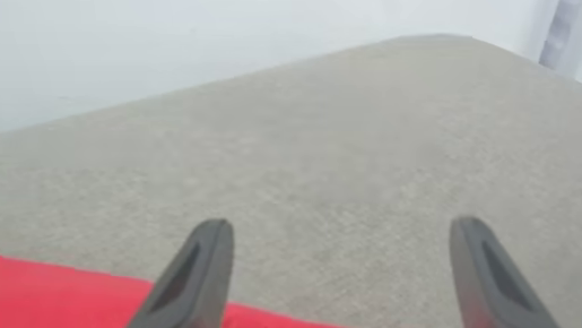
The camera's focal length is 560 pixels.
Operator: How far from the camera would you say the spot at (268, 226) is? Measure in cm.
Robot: Roughly 31.3 cm.
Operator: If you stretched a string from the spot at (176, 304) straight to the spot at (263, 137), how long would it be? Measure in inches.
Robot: Roughly 12.5 in.
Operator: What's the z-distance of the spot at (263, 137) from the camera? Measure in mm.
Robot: Roughly 398 mm.
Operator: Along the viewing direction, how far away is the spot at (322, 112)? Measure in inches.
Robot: Roughly 17.0 in.
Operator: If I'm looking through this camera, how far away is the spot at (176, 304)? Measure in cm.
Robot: Roughly 8.2 cm.
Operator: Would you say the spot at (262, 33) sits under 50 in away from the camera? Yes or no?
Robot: Yes.
